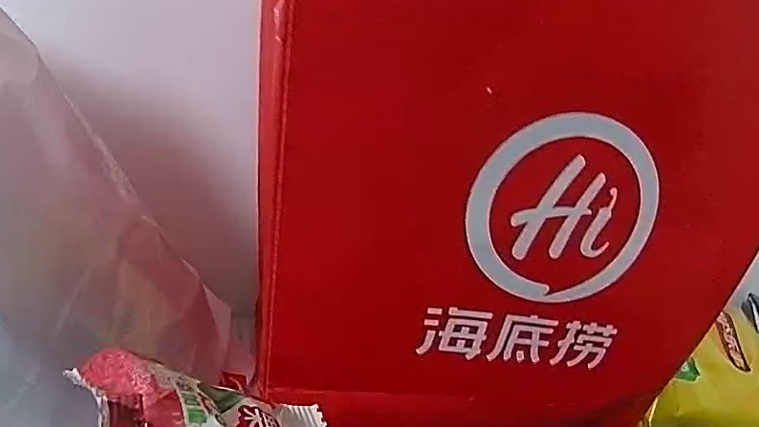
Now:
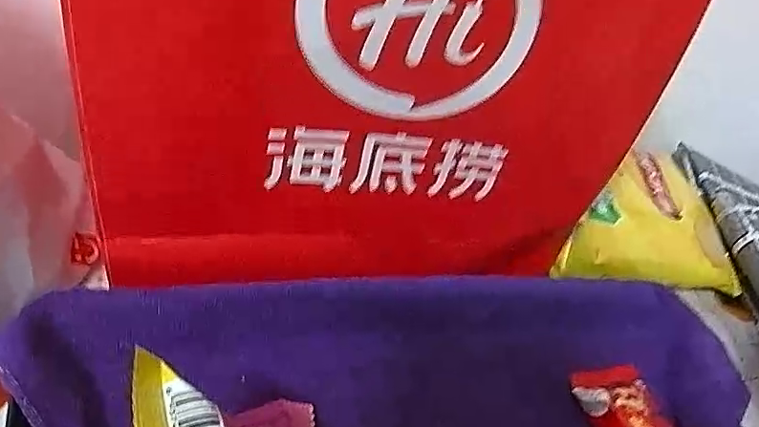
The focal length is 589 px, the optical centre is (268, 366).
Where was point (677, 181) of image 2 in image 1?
[747, 332]
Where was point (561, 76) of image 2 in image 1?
[666, 266]
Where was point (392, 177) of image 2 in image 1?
[522, 349]
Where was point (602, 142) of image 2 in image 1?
[691, 321]
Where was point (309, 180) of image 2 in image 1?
[454, 349]
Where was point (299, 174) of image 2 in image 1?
[447, 344]
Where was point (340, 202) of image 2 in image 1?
[477, 369]
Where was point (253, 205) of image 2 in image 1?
[402, 368]
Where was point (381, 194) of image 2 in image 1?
[512, 363]
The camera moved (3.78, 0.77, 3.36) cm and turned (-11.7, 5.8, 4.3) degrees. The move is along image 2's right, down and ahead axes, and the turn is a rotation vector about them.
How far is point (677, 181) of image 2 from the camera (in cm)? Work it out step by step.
In image 1: (747, 332)
Lens distortion: too large to triangulate
Estimated depth ≈ 32.2 cm
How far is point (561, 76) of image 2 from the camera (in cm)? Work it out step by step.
In image 1: (666, 266)
Lens distortion: too large to triangulate
Estimated depth ≈ 17.7 cm
